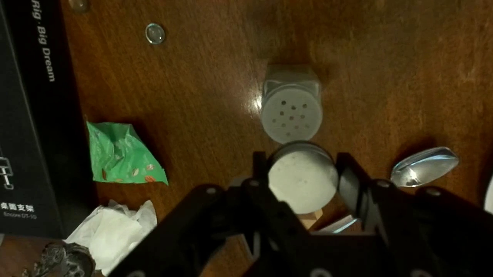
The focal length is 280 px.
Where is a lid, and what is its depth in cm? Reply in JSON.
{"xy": [303, 180], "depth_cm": 16.3}
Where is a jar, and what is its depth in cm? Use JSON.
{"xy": [291, 109], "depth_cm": 18.3}
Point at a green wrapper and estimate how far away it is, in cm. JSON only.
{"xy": [123, 156], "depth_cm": 29.7}
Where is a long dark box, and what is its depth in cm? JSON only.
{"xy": [42, 123], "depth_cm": 26.2}
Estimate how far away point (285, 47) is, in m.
0.27
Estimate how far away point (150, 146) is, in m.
0.32
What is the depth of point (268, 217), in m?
0.09
